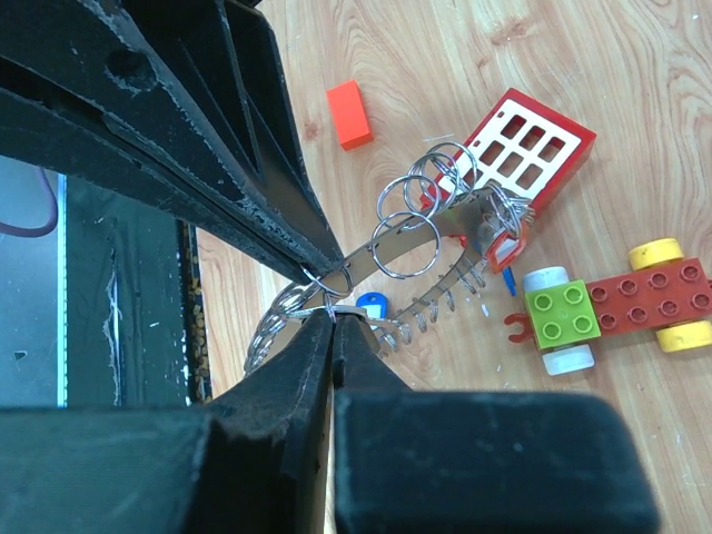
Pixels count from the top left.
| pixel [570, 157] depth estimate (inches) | 11.5 |
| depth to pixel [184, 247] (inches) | 16.0 |
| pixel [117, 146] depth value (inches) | 4.0 |
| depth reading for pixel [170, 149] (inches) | 4.1 |
